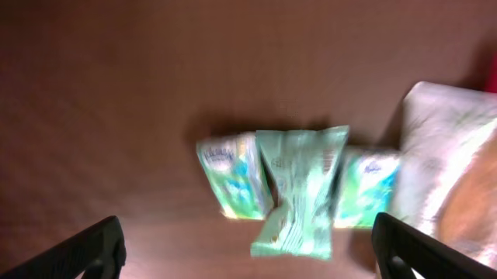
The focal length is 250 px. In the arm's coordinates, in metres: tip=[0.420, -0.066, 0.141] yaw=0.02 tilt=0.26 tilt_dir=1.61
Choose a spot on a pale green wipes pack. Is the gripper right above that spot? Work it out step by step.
Pale green wipes pack: at (300, 152)
Going straight down, the gripper lands at: (249, 153)
Error right in the picture ~ 0.045 m
Error up in the picture ~ -0.001 m
Picture right, in the arm's axes = (cos(yaw), sin(yaw)) = (cos(0.02), sin(0.02)) = (1.000, 0.020)
Picture up, in the arm's axes = (-sin(yaw), cos(yaw)) = (-0.020, 1.000)
Move = error right * picture right + error up * picture up = 0.045 * (1.000, 0.020) + (-0.001) * (-0.020, 1.000) = (0.045, 0.000) m
Target = tip + move = (0.420, -0.066) + (0.045, 0.000) = (0.465, -0.066) m
Distance to move = sqrt(0.045**2 + 0.000**2) = 0.045 m
Lined up (within 0.02 m)? 0.045 >= 0.02, so no
